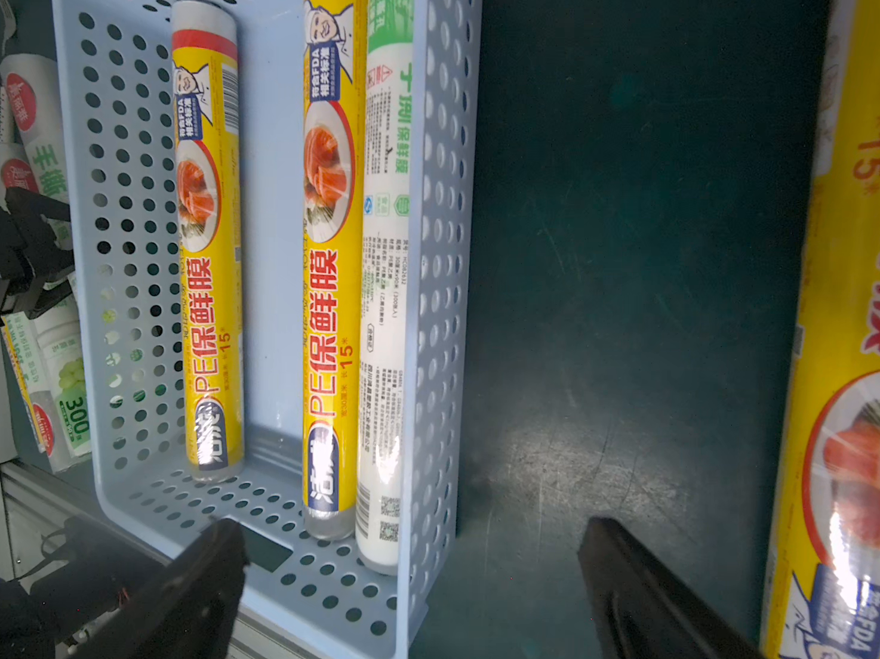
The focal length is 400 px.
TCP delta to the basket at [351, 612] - Left: 1 in; down: 5 in; forward: 2 in.
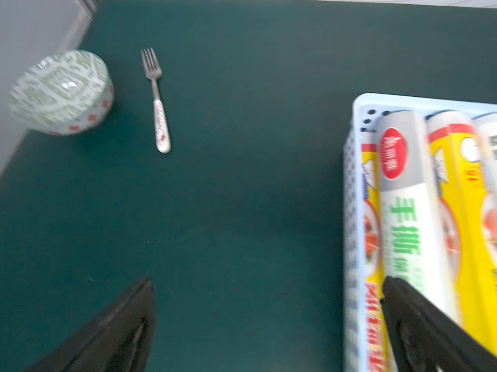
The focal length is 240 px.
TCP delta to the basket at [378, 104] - Right: 4 in; up: 1 in; forward: 7 in.
